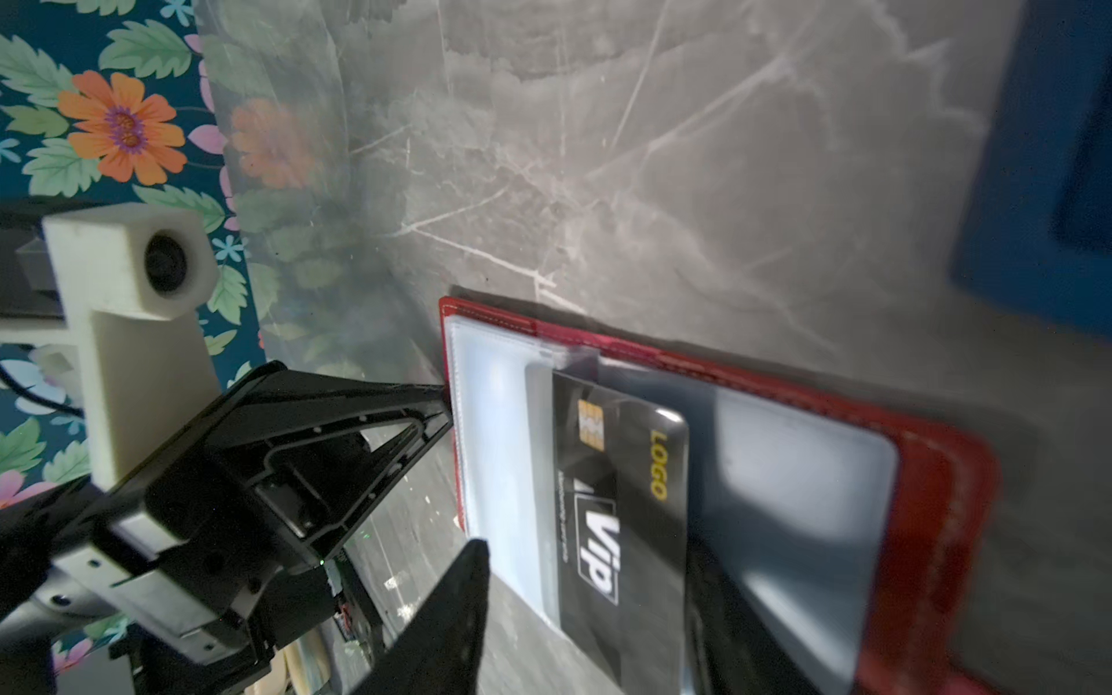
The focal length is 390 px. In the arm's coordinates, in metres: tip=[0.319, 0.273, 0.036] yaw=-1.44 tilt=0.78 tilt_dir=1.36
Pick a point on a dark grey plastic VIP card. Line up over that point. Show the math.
Dark grey plastic VIP card: at (619, 440)
Going straight down, the gripper lands at: (611, 529)
Gap right in the picture ≈ 0.002 m
Gap up in the picture ≈ 0.026 m
Picture right, in the arm's axes = (cos(yaw), sin(yaw)) = (cos(-1.44), sin(-1.44)) = (0.130, -0.991)
Picture up, in the arm's axes = (-sin(yaw), cos(yaw)) = (0.991, 0.130)
Move = gap right × picture right + gap up × picture up = 0.002 × (0.130, -0.991) + 0.026 × (0.991, 0.130) = (0.026, 0.001) m
Target = tip + move = (0.319, 0.273) + (0.026, 0.001) = (0.345, 0.274) m
Distance to move = √(0.026² + 0.001²) = 0.026 m
Already lined up (within 0.02 m)? 0.026 ≥ 0.02, so no
